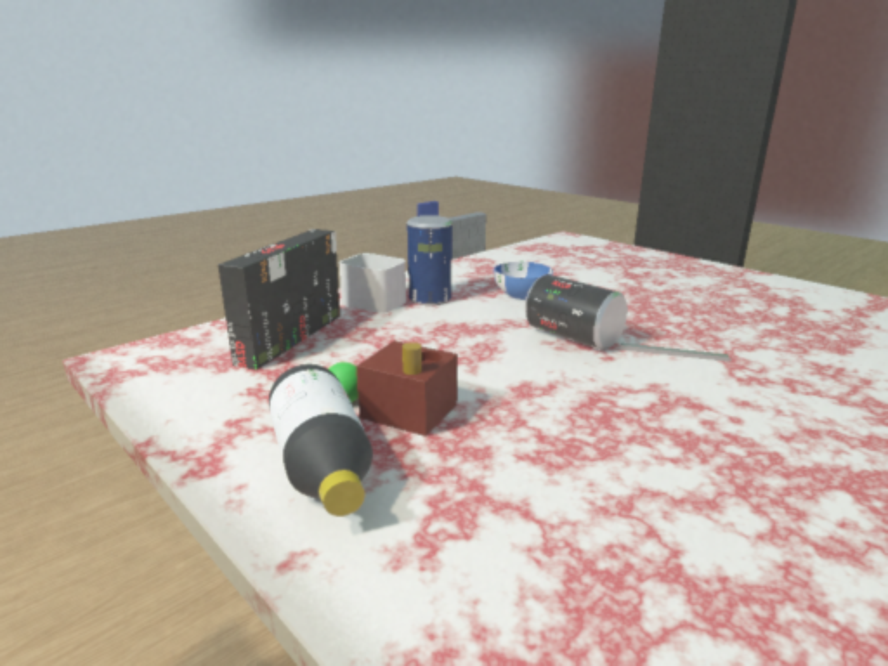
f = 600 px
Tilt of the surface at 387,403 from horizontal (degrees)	90°
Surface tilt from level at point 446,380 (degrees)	90°
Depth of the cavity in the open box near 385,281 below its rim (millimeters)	62 millimetres
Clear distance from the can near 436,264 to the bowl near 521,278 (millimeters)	65 millimetres
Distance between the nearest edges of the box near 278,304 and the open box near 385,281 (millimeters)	39 millimetres
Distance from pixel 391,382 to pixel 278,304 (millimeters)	224 millimetres
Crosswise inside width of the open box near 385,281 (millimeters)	63 millimetres
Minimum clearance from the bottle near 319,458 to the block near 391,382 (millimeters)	15 millimetres
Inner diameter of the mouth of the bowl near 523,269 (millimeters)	87 millimetres
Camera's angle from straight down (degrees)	67°
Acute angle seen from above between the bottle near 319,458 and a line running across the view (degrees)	69°
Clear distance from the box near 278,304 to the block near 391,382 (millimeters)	164 millimetres
